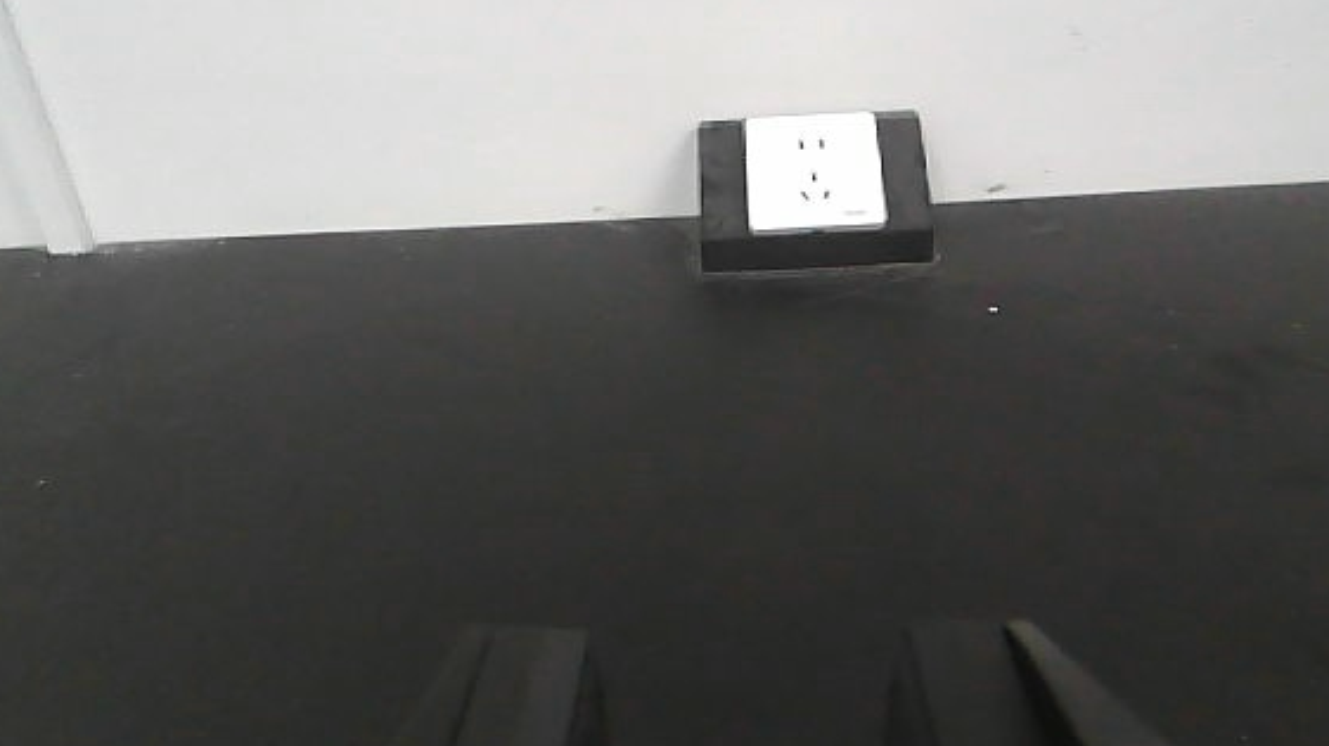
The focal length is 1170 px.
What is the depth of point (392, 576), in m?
0.52
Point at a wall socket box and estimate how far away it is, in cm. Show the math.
Position in the image: (801, 190)
Edges: (703, 198), (928, 186)
Span in the image = √((928 − 703)² + (198 − 186)²) = 225 px
Physical span ≈ 14.4 cm
Depth = focal length × physical span ÷ span in the image = 1170 × 14.4 ÷ 225 = 74.9 cm
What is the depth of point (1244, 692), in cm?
44.1
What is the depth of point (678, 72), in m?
0.77
